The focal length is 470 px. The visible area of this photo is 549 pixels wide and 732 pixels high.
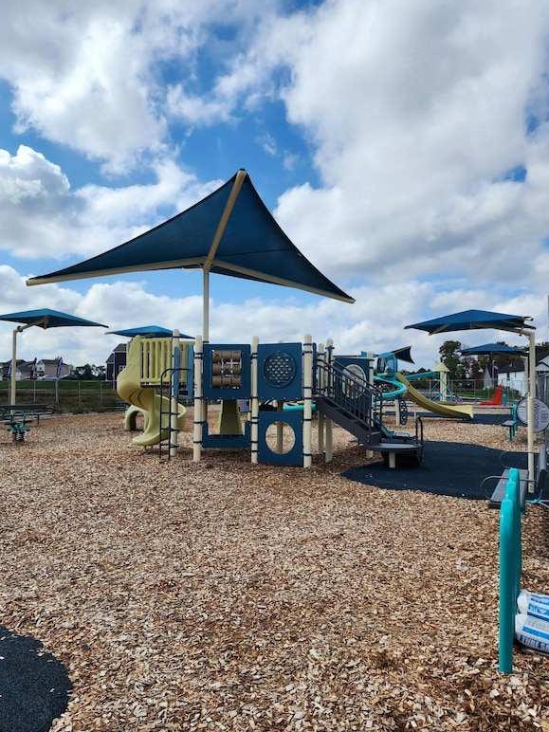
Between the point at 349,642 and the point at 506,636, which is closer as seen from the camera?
the point at 506,636

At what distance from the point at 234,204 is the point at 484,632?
7.13m

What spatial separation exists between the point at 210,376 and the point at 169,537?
4342 mm

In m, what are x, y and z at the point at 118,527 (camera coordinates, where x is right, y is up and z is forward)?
(-1.70, -1.76, 5.05)

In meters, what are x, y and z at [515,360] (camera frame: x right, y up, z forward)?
(30.80, 0.63, 60.95)

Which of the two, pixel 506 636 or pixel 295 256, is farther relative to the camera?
pixel 295 256

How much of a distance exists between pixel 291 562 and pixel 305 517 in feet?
4.63

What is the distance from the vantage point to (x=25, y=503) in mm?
5791

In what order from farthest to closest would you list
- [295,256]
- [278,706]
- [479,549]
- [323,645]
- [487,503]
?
[295,256] > [487,503] > [479,549] > [323,645] > [278,706]

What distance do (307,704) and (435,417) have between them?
19.3 metres

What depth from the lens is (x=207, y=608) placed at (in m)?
3.24

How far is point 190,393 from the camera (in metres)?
9.17

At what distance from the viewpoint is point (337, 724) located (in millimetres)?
2083

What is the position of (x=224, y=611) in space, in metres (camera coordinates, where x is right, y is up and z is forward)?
(-0.35, -1.69, 3.20)

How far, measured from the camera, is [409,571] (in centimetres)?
389

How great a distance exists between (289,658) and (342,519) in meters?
2.81

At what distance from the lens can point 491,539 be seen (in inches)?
180

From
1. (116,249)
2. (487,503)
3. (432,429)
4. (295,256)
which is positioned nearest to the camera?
(487,503)

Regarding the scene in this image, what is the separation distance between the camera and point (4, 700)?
2.26 metres

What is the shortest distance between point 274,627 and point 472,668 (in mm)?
1170

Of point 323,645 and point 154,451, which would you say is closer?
point 323,645

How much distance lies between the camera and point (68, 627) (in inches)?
119

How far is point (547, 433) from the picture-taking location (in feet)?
38.3
